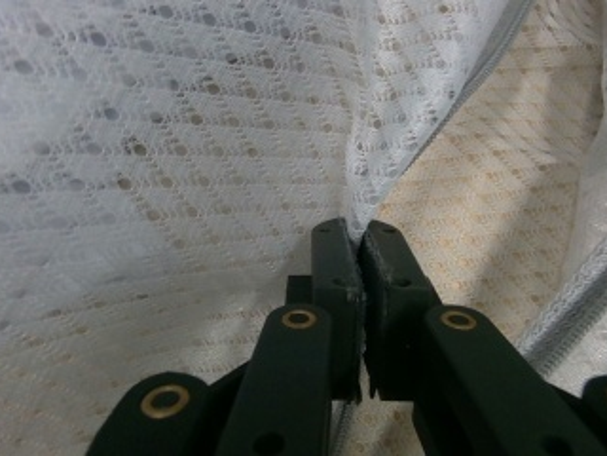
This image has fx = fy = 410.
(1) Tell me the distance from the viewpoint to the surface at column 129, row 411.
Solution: About 57 millimetres
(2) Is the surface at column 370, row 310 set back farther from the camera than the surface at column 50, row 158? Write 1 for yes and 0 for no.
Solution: 0
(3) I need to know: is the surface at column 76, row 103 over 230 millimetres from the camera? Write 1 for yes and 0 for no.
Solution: 0
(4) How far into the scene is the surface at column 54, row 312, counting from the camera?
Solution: About 123 millimetres
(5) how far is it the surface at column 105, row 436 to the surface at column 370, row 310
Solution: About 53 millimetres
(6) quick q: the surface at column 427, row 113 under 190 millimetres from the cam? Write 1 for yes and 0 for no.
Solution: 1
